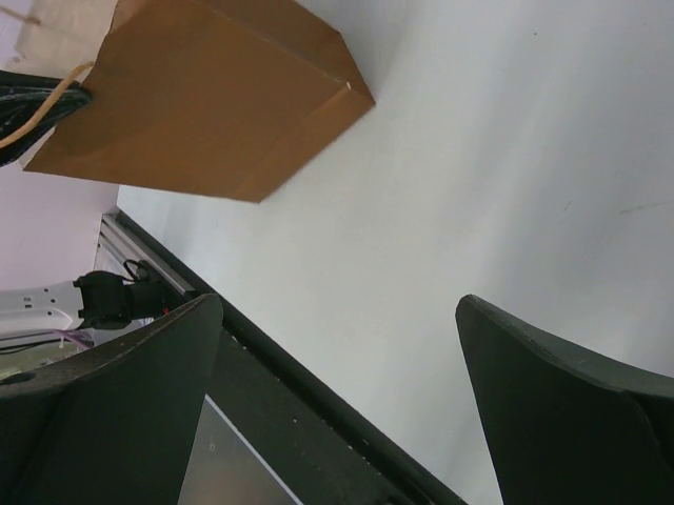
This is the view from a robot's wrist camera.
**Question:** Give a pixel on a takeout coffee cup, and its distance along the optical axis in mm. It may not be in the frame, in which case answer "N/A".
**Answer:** N/A

